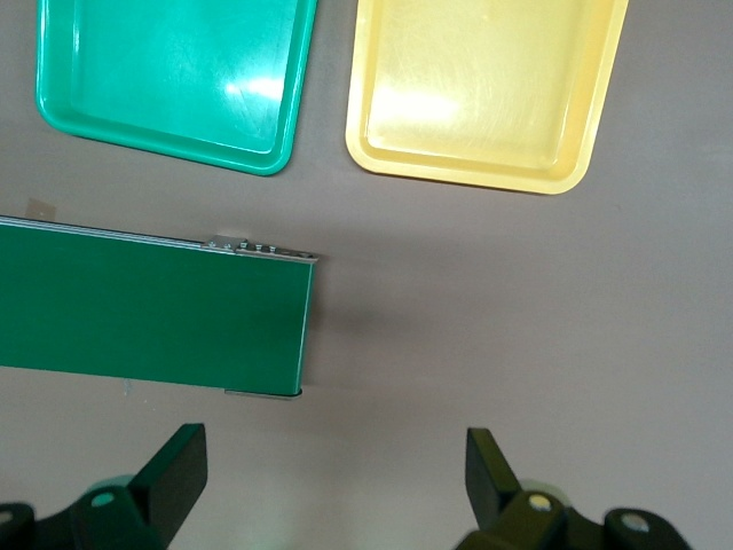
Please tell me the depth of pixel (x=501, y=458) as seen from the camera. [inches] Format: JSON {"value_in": 5.0}
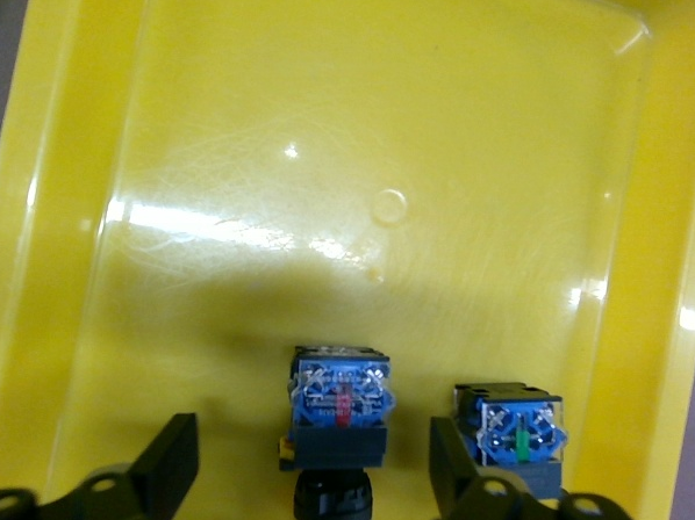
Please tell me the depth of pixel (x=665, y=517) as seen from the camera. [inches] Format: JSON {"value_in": 7.1}
